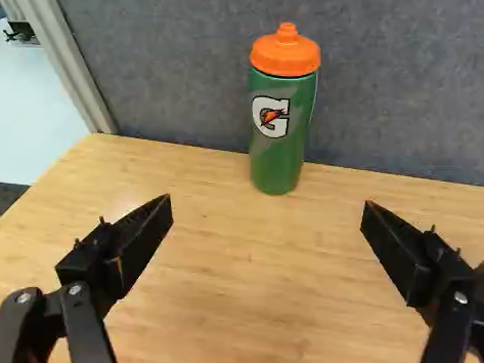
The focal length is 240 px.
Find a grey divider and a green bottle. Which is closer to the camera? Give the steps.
Grey divider: pixel (439, 1), depth ≈ 25.7 cm
Green bottle: pixel (284, 57), depth ≈ 22.3 cm
Comparison: 22.3 < 25.7
Closer: green bottle
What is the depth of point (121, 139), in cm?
43.0
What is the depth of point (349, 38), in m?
0.296
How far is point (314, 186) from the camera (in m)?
0.370
